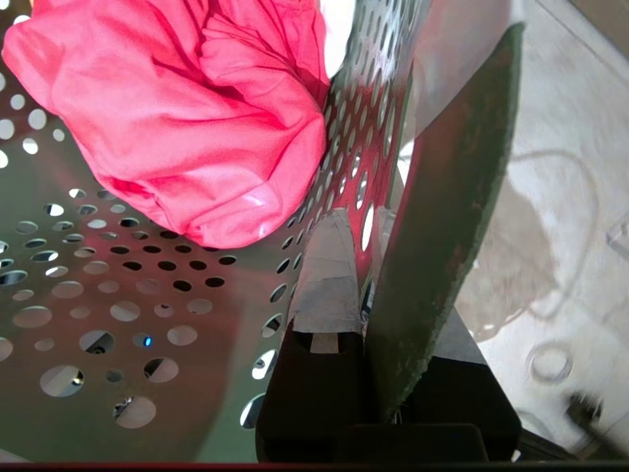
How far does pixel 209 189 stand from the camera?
9.02 inches

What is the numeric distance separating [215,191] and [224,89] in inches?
2.27

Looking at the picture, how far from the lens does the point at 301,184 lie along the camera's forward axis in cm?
23.2

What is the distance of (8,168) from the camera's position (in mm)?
245

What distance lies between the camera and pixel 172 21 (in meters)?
0.228

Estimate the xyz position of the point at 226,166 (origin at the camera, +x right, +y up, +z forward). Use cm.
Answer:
(-4.7, 3.6, 22.3)

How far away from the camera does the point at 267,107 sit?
0.763 feet

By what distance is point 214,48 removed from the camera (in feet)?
0.756

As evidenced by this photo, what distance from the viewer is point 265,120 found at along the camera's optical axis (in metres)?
0.229

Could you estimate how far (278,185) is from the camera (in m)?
0.228

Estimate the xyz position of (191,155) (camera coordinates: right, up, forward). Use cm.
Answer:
(-6.6, 4.3, 22.6)

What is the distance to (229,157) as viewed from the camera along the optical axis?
0.223 meters

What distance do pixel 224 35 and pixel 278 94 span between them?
4.4 cm

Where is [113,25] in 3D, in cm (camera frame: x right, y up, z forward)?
(-10.3, 10.7, 21.6)
